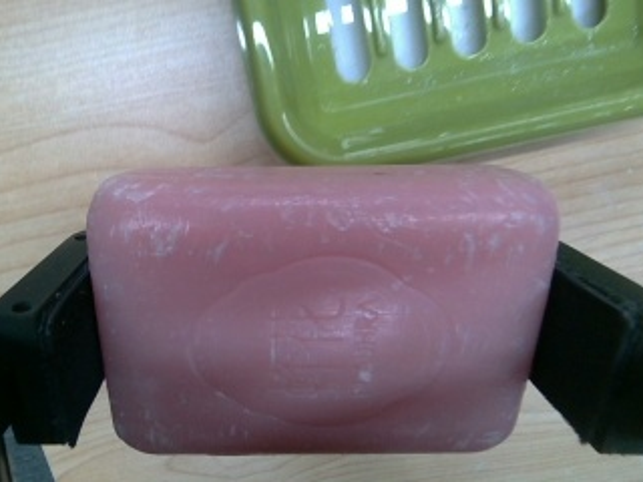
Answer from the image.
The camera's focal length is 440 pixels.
So to get the green soap dish at column 398, row 81 to the pink soap bar, are we moving it closer to the camera or farther from the camera? closer
Is the pink soap bar slimmer than 2.3 centimetres? no
If the pink soap bar were slid to the green soap dish at column 398, row 81, which way would it move in the image, down or up? up
